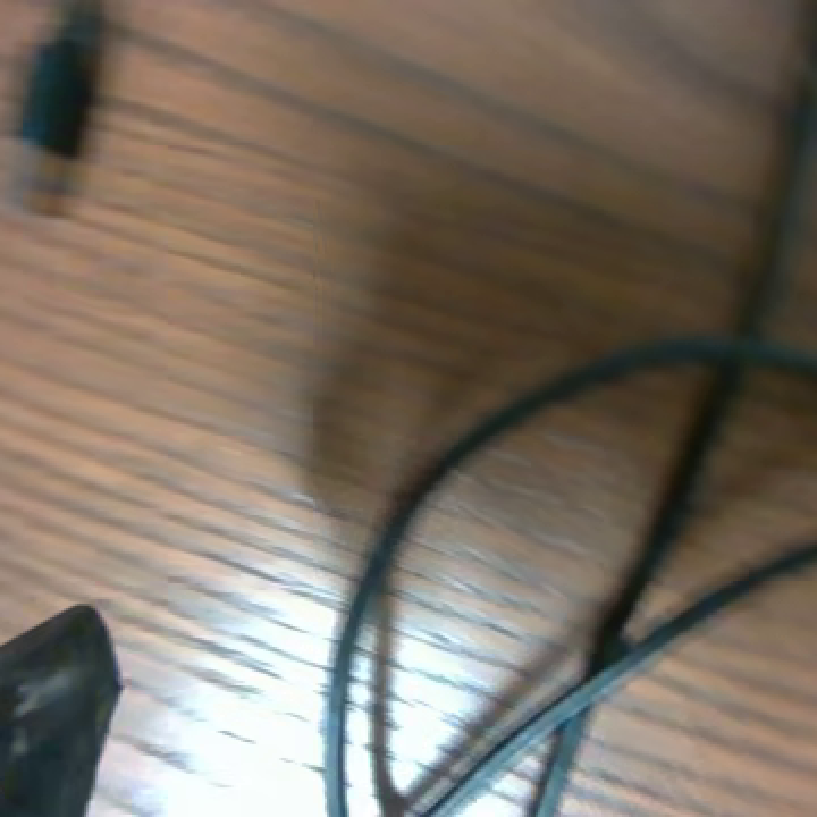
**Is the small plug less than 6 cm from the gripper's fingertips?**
nope

